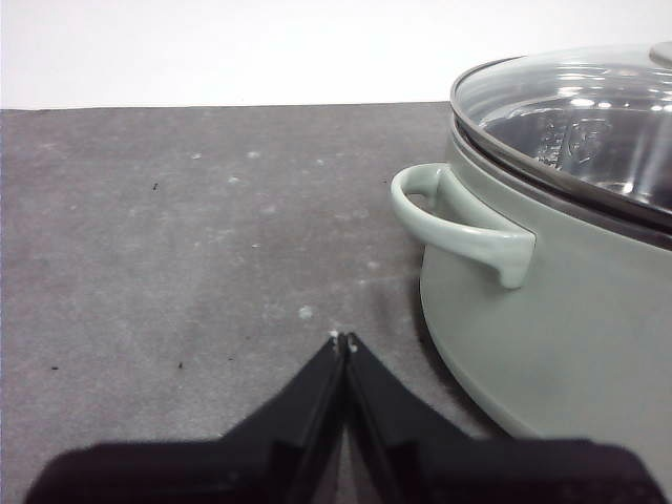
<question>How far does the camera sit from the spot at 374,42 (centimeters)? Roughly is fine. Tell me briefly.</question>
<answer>Maybe 70 cm.</answer>
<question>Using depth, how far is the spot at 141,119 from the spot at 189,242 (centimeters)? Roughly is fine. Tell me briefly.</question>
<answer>That's roughly 35 cm.</answer>
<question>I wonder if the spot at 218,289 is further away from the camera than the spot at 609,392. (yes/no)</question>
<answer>yes</answer>
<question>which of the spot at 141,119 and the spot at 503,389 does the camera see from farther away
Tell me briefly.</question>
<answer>That would be the spot at 141,119.</answer>
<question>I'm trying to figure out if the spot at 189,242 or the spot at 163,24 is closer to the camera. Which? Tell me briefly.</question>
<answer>It's the spot at 189,242.</answer>
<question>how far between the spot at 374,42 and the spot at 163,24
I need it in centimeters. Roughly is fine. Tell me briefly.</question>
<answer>About 30 cm.</answer>
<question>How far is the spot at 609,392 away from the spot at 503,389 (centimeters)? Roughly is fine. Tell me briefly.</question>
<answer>Approximately 5 cm.</answer>
